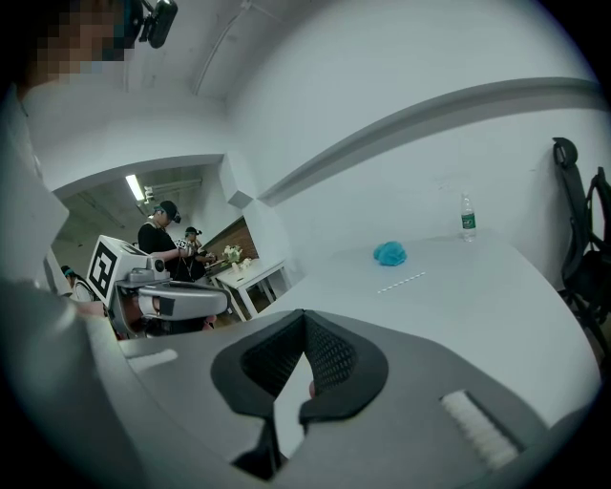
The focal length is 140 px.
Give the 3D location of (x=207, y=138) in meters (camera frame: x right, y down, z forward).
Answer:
(-1.173, -1.229, 1.313)

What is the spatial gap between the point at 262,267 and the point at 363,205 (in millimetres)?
1120

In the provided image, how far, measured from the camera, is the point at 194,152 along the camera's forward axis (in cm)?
121.1

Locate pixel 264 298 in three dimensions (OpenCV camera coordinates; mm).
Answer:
(-747, 1034, 2482)

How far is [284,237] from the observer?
1.737 m

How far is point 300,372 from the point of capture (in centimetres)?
27.3

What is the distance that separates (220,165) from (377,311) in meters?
2.190

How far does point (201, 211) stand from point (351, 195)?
430.4 centimetres

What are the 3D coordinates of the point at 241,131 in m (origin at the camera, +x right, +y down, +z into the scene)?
(-0.787, -1.342, 1.419)

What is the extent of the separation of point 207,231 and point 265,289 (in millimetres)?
3025

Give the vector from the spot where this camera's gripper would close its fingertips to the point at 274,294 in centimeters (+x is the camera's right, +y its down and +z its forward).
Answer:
(-47.3, 75.4, 199.8)

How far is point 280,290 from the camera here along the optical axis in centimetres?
195.5

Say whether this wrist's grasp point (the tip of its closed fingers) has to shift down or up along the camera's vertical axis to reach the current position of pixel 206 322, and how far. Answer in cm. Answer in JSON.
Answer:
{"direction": "down", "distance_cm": 5.3}

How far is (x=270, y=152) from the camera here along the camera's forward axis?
1.244m

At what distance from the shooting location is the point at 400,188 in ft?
2.677

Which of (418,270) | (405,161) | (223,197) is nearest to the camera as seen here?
(418,270)

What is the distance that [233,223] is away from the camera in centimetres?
254.4

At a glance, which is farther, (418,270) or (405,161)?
(405,161)

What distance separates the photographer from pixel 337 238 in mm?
1259

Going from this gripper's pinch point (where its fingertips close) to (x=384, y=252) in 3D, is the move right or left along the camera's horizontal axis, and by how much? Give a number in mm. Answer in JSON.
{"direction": "right", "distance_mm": 370}

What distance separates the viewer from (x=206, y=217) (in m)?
3.467

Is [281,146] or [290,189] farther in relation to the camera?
[290,189]

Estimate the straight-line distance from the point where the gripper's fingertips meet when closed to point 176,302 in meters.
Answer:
0.126

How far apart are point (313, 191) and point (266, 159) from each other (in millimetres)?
588

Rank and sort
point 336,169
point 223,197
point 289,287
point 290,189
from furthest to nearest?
point 223,197, point 289,287, point 290,189, point 336,169

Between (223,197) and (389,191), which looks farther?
(223,197)

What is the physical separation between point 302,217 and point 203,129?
164.1 centimetres
